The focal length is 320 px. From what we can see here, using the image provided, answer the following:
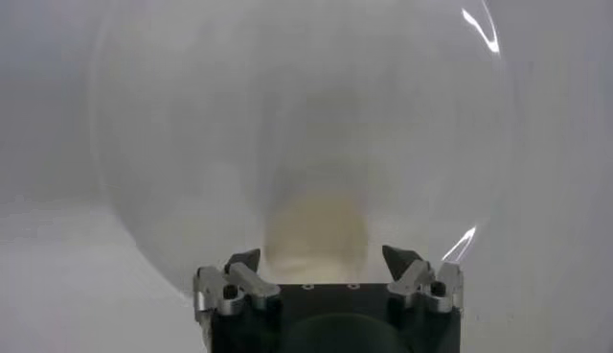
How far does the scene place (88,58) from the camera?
207mm

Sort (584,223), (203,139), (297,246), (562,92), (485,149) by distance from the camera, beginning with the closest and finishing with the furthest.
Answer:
(203,139) < (297,246) < (485,149) < (562,92) < (584,223)

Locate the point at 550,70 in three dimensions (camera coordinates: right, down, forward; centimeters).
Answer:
(22.8, -10.6, 29.5)

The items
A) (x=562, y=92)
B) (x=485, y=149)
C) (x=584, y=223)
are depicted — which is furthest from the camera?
(x=584, y=223)

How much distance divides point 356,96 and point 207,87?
0.370 ft

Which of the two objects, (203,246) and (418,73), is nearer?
(203,246)

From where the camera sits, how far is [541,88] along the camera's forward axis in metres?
0.29

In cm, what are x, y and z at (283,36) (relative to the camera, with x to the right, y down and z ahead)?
(-1.9, -10.6, 22.9)

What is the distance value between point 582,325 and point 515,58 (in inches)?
12.00

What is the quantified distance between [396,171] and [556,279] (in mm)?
231

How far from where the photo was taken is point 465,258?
11.66 inches

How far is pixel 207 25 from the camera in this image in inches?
8.41

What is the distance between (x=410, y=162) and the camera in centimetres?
26.7

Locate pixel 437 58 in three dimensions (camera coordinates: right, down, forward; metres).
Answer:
(0.105, -0.101, 0.256)

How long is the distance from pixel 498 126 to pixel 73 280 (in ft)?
1.16

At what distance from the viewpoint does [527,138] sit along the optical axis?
29.8 cm

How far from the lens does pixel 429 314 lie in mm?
145

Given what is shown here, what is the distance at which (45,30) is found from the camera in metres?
0.20

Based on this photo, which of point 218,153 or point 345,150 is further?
point 345,150

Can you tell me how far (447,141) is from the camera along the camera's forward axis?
270mm

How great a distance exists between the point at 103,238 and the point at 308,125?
168 millimetres

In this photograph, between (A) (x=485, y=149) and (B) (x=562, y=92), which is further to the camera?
(B) (x=562, y=92)

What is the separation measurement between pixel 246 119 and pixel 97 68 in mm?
95
